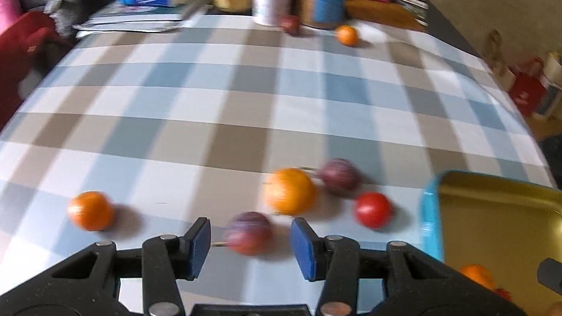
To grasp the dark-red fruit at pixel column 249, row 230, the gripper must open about 1.4 inches.
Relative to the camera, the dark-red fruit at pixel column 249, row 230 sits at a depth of 8.6 inches.
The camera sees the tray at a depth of 9.4 inches.
